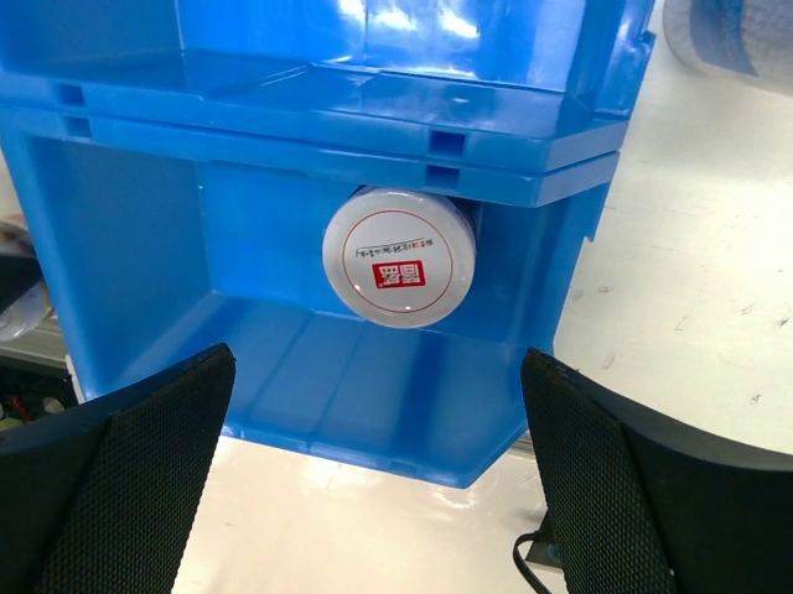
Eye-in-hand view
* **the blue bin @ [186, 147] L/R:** Left
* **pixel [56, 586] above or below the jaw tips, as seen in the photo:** Below
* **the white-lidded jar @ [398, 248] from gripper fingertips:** 56 mm
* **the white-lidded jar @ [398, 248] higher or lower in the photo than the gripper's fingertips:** Higher
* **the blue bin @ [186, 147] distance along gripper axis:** 70 mm
